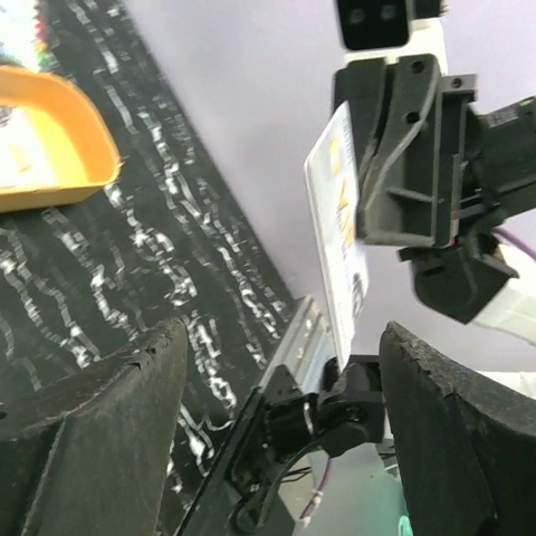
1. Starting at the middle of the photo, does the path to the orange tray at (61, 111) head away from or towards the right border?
Away from
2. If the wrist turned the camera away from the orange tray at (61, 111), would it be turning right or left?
Right
